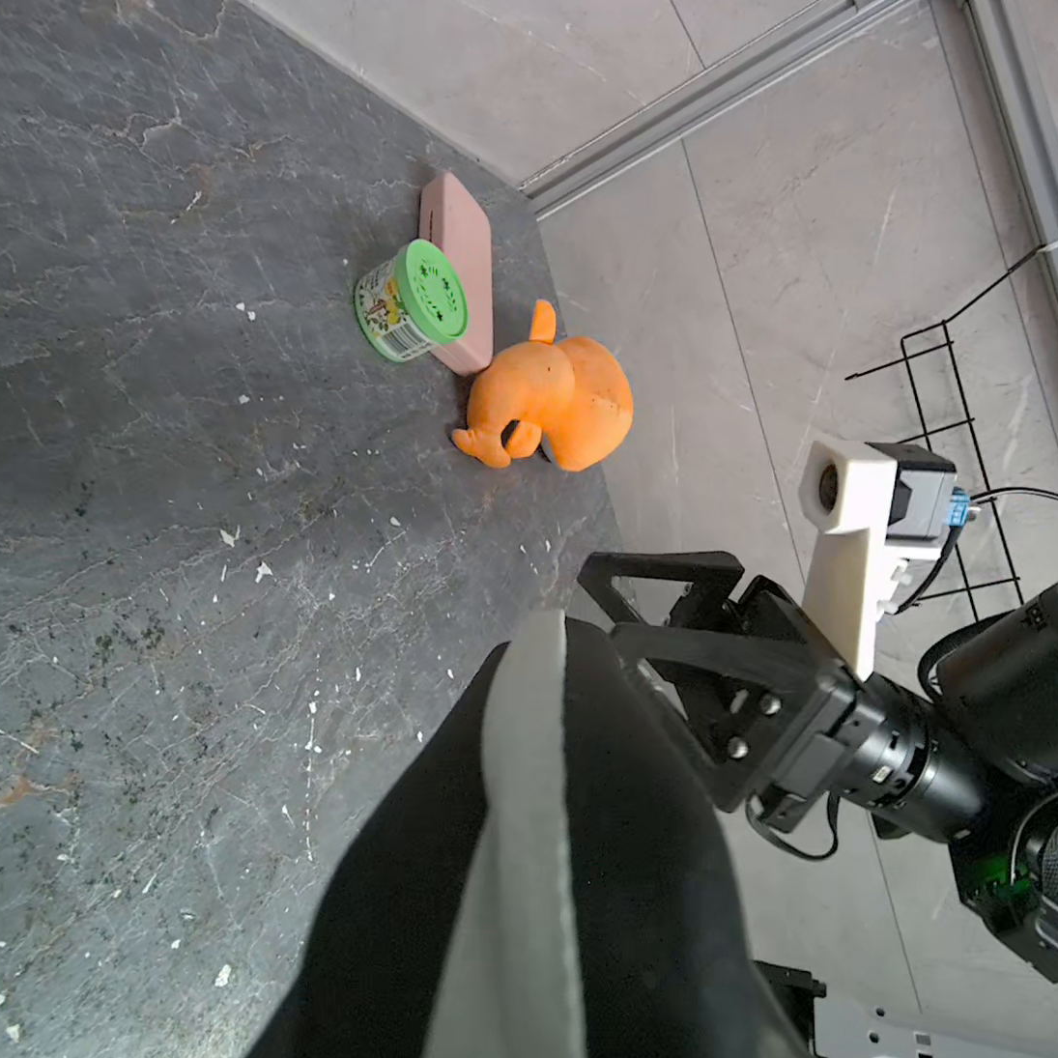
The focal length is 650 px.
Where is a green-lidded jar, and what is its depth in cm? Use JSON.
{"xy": [409, 297], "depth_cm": 43.2}
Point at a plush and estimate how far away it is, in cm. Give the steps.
Location: (551, 393)
Edges: (503, 466), (600, 345)
Size in the image = sqrt((600 - 503)^2 + (466 - 345)^2) = 155 px
Physical size ≈ 14.7 cm
Distance from the camera = focal length * physical size / size in the image = 650 * 14.7 / 155 = 61.6 cm
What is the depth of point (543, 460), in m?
0.65
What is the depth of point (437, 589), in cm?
45.9
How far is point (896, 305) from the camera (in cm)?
66.9
